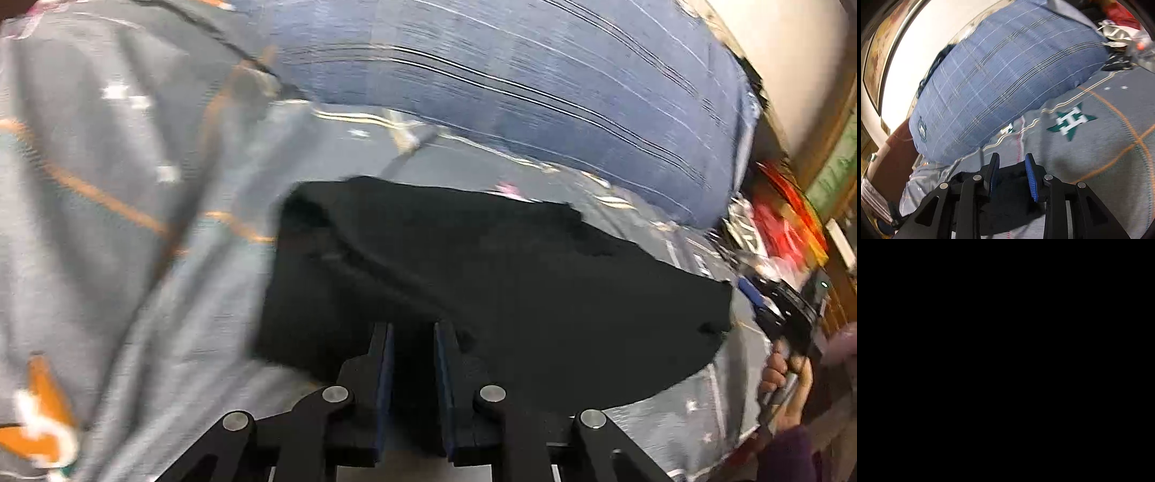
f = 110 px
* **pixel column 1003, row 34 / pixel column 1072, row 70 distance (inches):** 10.8
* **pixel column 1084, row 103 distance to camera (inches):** 8.1
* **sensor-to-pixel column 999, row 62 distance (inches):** 13.7
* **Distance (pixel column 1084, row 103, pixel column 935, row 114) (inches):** 24.4
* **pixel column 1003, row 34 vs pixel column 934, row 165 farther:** pixel column 934, row 165
